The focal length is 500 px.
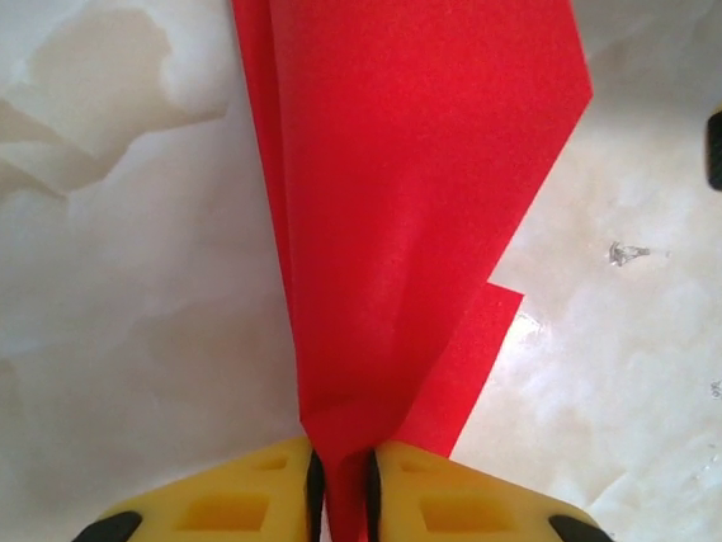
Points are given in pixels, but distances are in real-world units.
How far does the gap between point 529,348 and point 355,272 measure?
2.36 inches

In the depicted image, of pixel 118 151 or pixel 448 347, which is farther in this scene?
pixel 448 347

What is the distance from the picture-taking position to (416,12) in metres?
0.091

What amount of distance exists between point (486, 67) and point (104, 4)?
0.240 ft

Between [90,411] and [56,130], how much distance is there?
56 mm

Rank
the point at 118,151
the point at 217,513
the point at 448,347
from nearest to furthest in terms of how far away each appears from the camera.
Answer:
1. the point at 217,513
2. the point at 118,151
3. the point at 448,347

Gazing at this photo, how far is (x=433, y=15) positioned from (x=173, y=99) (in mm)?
52

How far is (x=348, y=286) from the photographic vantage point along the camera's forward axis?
90 millimetres

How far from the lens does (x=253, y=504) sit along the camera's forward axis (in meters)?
0.069

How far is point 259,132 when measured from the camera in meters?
0.101

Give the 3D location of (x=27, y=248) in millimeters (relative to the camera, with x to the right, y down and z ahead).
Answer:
(-64, -4, 92)

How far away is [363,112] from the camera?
9.0cm

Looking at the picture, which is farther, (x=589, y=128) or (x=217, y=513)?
(x=589, y=128)

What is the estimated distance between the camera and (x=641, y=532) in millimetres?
145

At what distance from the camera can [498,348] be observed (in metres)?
0.124

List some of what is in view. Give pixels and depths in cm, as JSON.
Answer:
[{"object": "paper", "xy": [414, 163], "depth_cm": 9.4}]

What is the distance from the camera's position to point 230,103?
0.100m

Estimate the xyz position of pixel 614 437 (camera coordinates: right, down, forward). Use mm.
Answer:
(70, 46, 138)
